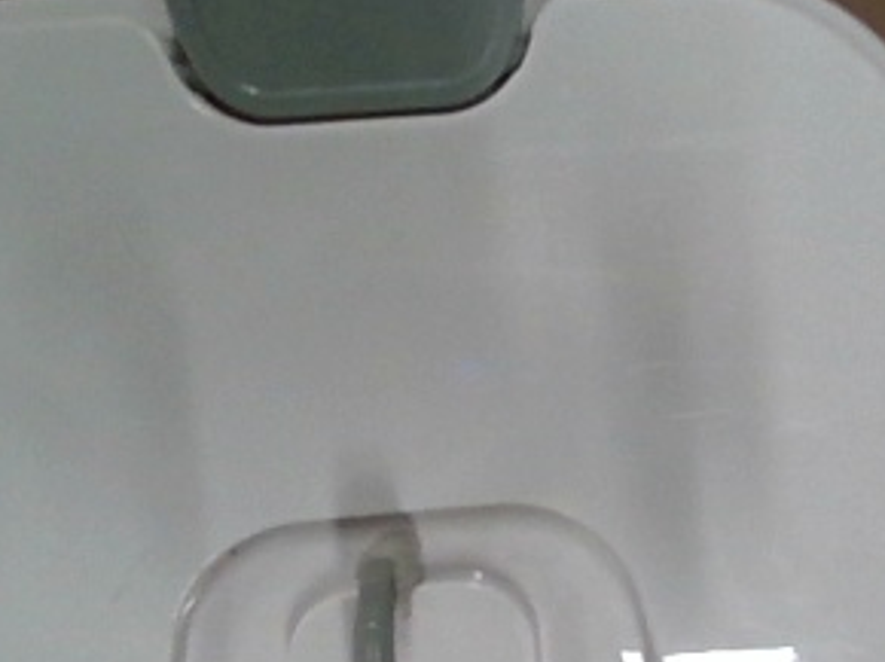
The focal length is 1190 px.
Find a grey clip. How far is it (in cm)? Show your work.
Pixel: (413, 28)
Endpoints: (178, 41), (522, 22)
Span in pixels = √((522 - 178)² + (41 - 22)²) = 345 px
Actual span ≈ 6.1 cm
Distance = focal length · actual span / span in pixels = 1190 · 6.1 / 345 = 21.0 cm
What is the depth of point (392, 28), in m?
0.209
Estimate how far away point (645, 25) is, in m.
0.216
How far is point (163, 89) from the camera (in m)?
0.212
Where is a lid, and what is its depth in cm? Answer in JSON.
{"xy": [447, 520], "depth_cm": 22.4}
